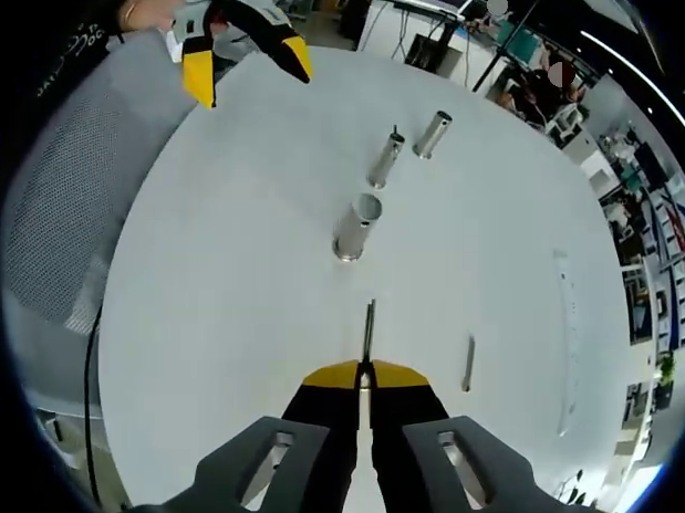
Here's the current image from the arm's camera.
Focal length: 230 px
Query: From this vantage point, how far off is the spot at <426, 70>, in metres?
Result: It's about 0.611 metres away.
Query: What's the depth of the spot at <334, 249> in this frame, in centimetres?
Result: About 19.8 centimetres from the camera.
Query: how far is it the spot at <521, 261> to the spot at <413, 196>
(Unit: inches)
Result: Estimated: 6.6 inches.
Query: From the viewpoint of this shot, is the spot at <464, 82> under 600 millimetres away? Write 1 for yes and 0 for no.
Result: 0
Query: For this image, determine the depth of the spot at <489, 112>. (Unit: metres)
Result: 0.388 metres from the camera.
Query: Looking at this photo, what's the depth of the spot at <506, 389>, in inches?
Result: Roughly 6.8 inches.
